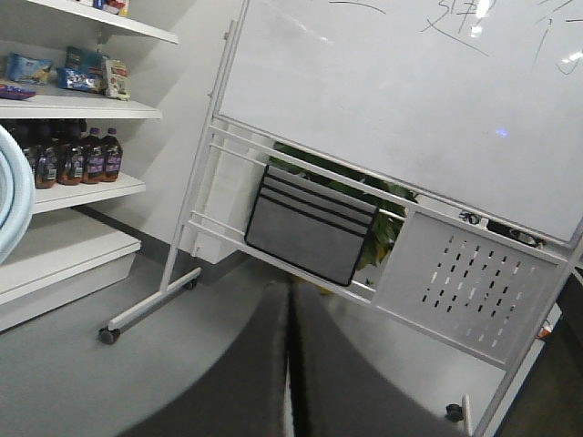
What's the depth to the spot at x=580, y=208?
Approx. 1235mm.
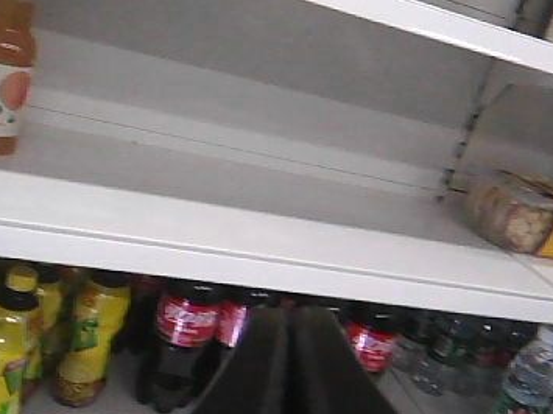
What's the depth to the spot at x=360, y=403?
Approx. 89mm.
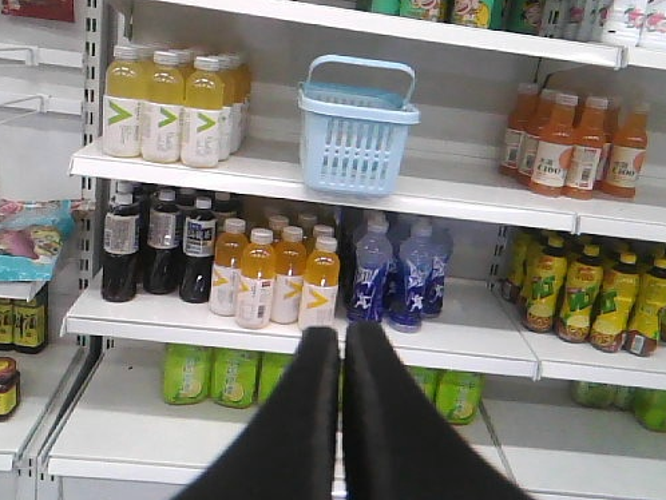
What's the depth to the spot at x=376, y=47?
Approx. 1382mm.
